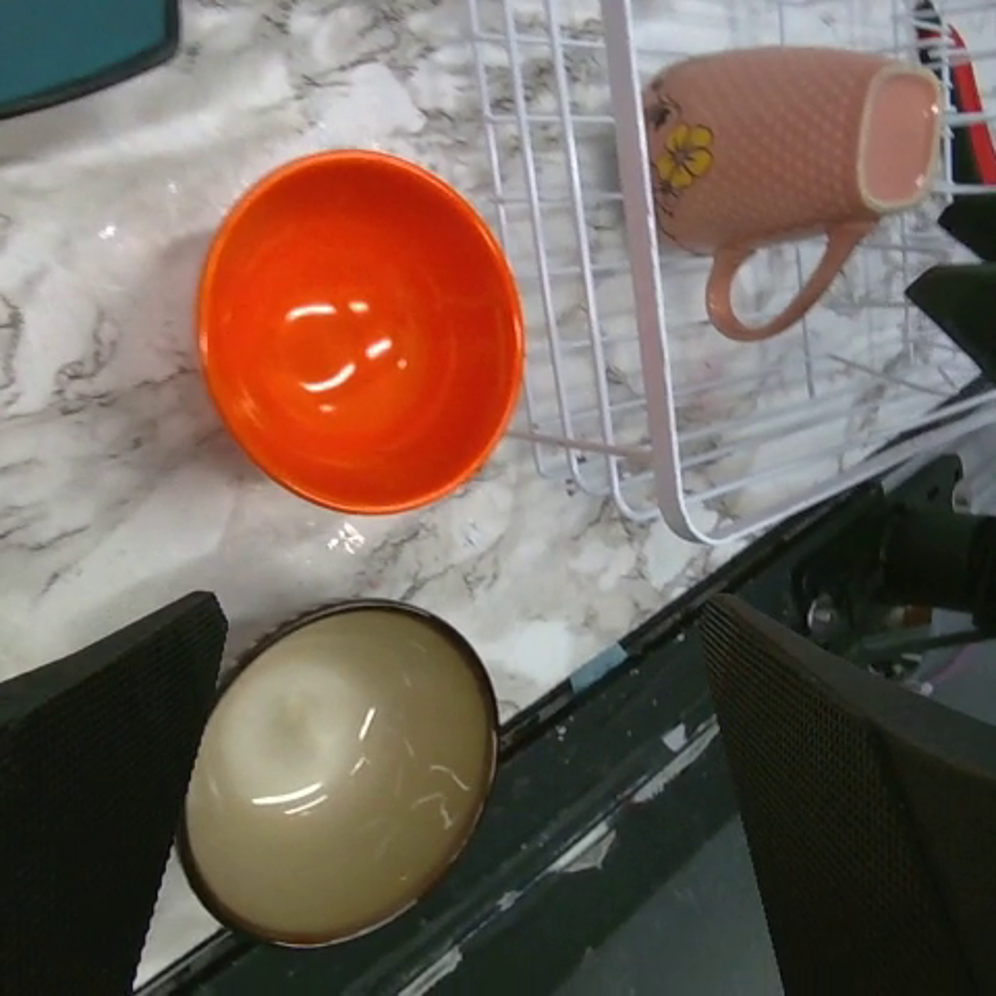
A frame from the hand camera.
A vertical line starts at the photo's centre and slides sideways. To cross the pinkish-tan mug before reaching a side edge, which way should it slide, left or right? Right
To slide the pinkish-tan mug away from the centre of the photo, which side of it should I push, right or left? Left
